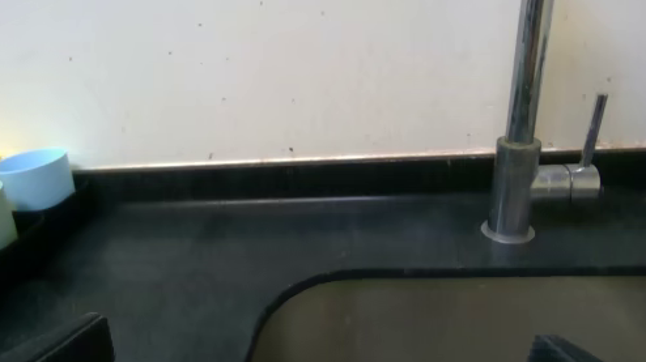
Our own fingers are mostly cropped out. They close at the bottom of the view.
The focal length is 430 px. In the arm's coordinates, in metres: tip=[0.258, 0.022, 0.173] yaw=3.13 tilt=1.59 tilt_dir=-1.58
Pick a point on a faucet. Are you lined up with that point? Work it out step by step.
Faucet: at (525, 182)
Where the gripper would land if lowered vertically: below the image
Gap right in the image ~ 0.168 m
Gap up in the image ~ 0.282 m
Image right, in the arm's axes = (cos(yaw), sin(yaw)) = (cos(3.13), sin(3.13)) = (-1.000, 0.012)
Image up, in the arm's axes = (-sin(yaw), cos(yaw)) = (-0.012, -1.000)
Move = gap right * image right + gap up * image up = 0.168 * (-1.000, 0.012) + 0.282 * (-0.012, -1.000) = (-0.171, -0.280) m
Goal = tip + move = (0.258, 0.022) + (-0.171, -0.280) = (0.087, -0.258) m
Length of the move = sqrt((-0.171)**2 + (-0.280)**2) = 0.328 m
Lined up (within 0.02 m)? 0.328 >= 0.02, so no
